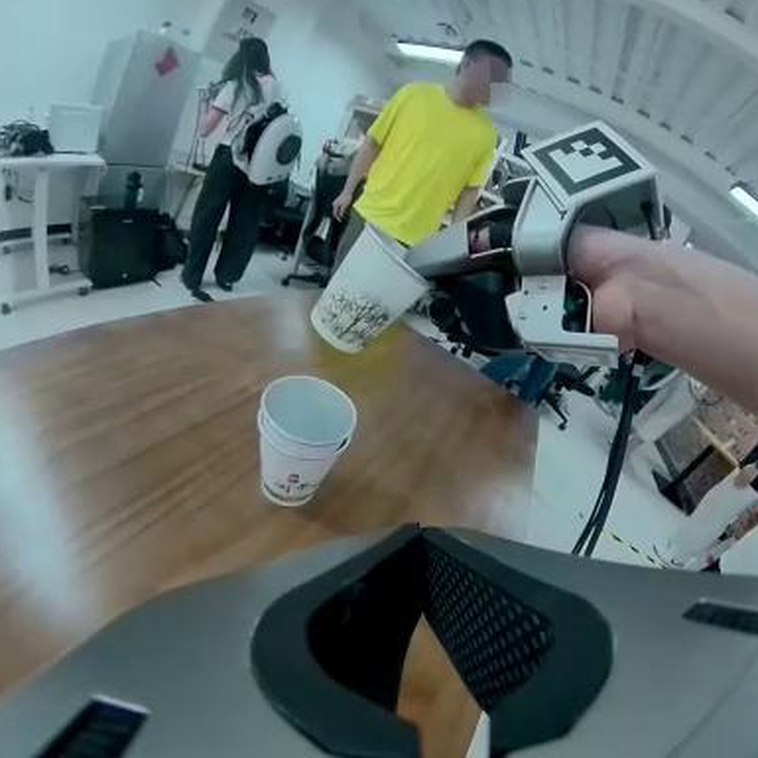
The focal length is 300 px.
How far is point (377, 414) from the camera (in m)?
0.410
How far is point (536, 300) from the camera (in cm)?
17.5
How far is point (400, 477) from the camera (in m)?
0.336
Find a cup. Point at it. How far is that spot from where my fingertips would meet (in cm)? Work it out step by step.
Where the fingertips would meet: pixel (442, 509), depth ≈ 11.0 cm
Cup: pixel (375, 286), depth ≈ 21.0 cm
Forward = object depth - fingertip depth = 21.0 - 11.0 = 10.0 cm
Right of the fingertips ≈ -4.2 cm
Down from the fingertips ≈ -11.7 cm
Total distance = sqrt(forward^2 + right^2 + down^2) = sqrt(10.0^2 + (-4.2)^2 + (-11.7)^2) = 16.0 cm
